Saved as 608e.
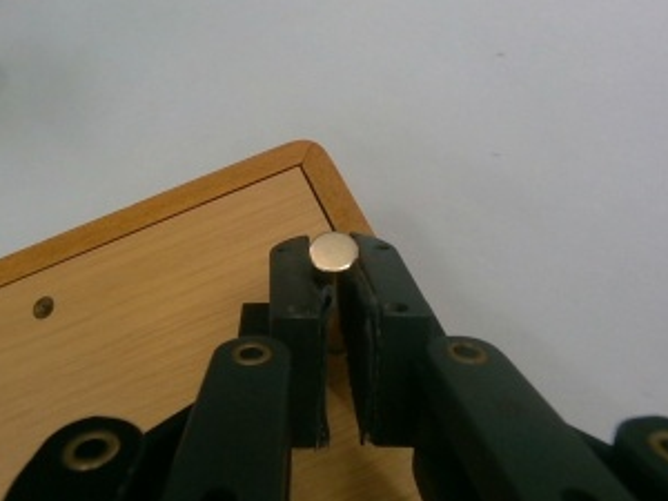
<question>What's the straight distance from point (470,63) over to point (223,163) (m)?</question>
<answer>0.126</answer>
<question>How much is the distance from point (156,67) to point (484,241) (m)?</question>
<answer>0.179</answer>
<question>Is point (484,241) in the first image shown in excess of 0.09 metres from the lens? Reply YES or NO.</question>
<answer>YES.</answer>
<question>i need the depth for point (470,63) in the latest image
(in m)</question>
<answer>0.234</answer>
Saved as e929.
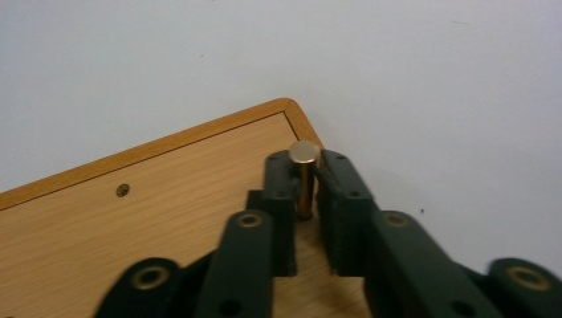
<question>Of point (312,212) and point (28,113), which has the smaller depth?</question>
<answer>point (312,212)</answer>
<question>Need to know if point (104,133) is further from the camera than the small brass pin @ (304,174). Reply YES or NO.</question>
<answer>YES.</answer>
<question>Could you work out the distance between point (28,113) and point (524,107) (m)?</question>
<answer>0.291</answer>
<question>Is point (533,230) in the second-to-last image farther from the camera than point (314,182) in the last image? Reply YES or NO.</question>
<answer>YES.</answer>
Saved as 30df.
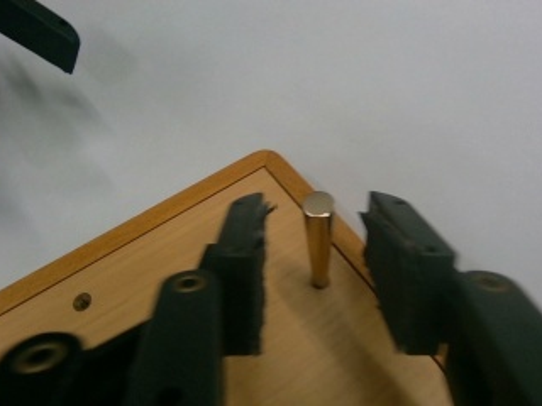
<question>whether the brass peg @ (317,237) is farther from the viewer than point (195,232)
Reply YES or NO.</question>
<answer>NO.</answer>
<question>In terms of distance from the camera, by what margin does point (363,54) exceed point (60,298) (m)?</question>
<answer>0.093</answer>
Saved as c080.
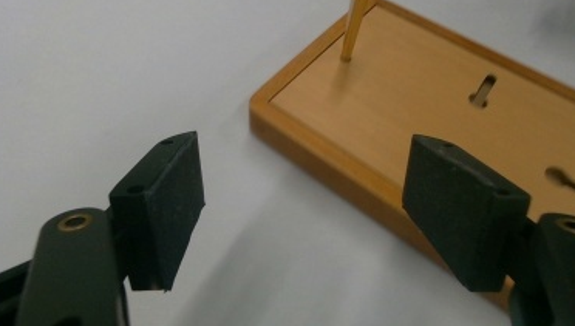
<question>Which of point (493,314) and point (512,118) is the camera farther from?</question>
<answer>point (512,118)</answer>
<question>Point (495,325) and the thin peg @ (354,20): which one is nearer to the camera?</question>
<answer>point (495,325)</answer>
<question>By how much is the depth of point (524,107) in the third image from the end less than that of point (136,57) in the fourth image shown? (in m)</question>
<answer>0.042</answer>
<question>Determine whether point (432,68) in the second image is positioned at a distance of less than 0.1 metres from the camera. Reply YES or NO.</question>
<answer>NO.</answer>
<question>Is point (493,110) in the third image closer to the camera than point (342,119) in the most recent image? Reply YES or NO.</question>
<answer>NO.</answer>
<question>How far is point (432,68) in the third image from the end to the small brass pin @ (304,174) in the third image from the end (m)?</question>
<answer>0.134</answer>
